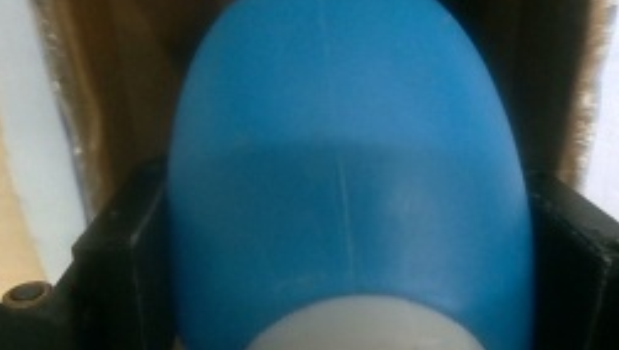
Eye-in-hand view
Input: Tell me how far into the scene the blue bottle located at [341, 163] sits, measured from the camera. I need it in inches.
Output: 3 inches
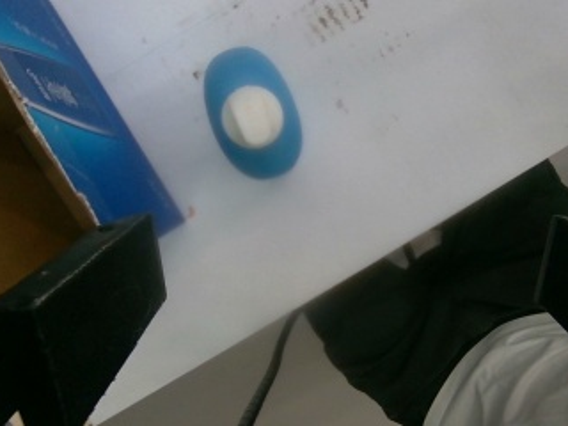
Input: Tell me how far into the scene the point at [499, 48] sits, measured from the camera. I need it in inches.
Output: 15 inches
